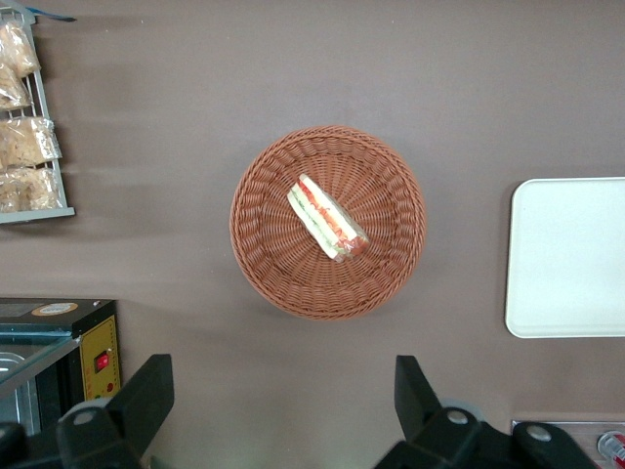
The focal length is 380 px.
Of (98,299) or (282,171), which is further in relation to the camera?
(98,299)

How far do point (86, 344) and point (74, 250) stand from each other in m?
0.173

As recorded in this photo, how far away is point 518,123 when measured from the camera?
591 mm

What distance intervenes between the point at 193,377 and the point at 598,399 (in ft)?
2.327

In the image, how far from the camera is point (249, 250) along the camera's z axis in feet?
1.941

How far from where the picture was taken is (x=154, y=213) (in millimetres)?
626

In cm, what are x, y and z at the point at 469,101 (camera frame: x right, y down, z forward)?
(24.0, -21.6, 58.7)

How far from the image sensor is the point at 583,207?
1.990ft

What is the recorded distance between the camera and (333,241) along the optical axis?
505 millimetres

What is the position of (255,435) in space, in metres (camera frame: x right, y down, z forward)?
(-0.109, 0.355, 0.684)

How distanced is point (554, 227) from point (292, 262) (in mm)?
430

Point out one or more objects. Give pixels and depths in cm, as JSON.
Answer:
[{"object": "tray", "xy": [572, 257], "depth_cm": 61.9}]

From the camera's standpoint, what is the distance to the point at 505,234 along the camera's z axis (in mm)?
618

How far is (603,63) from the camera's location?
57.4 cm

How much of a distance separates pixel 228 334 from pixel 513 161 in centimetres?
55.1

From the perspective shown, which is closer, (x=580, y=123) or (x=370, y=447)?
(x=580, y=123)

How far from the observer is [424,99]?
1.931 feet
